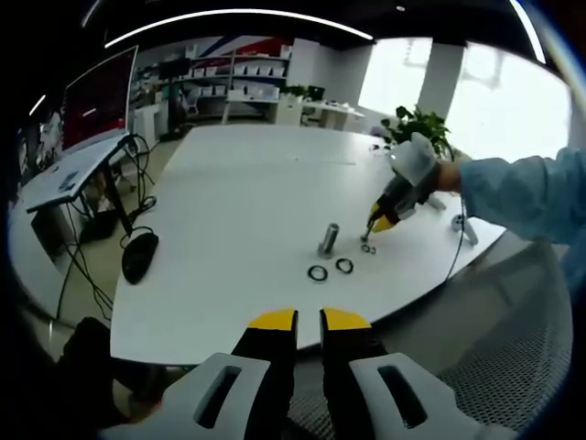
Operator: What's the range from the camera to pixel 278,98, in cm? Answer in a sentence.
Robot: The range from the camera to pixel 278,98 is 291.7 cm.
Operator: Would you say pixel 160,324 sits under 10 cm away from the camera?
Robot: No
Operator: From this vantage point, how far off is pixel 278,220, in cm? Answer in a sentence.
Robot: The z-distance from the camera to pixel 278,220 is 42.8 cm.
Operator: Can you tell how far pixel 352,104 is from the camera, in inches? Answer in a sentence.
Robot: Looking through the camera, pixel 352,104 is about 163.2 in away.
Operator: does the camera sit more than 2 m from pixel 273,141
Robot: No
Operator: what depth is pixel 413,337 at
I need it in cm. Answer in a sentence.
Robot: The camera sees pixel 413,337 at a depth of 25.7 cm.
